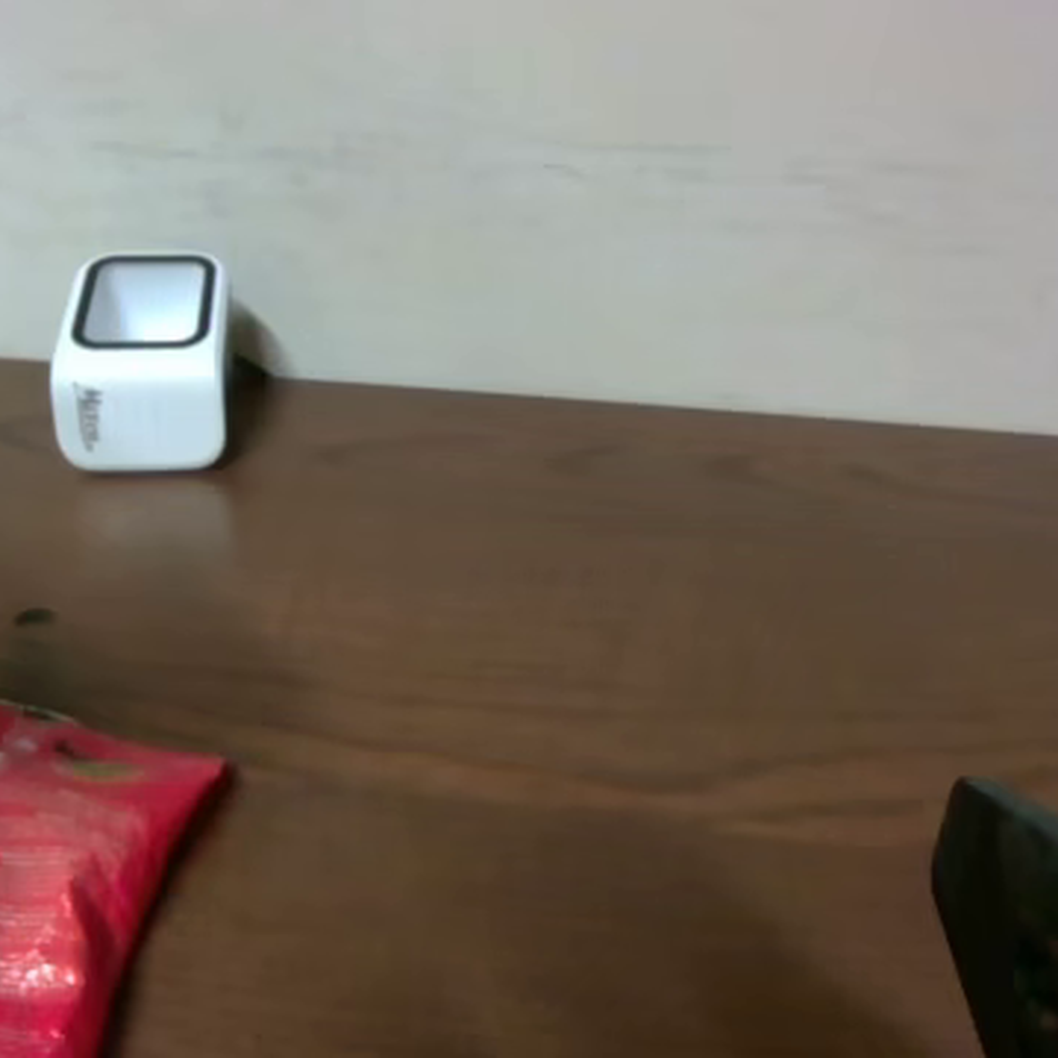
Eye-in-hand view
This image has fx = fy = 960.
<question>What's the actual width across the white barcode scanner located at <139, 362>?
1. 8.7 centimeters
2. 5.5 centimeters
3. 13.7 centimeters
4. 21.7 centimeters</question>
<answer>1</answer>
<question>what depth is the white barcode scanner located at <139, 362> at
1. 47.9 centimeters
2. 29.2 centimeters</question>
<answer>1</answer>
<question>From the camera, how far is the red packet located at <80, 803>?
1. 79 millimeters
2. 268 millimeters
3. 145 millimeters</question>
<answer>2</answer>
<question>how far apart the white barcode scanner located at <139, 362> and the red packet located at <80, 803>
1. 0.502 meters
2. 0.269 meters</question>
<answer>2</answer>
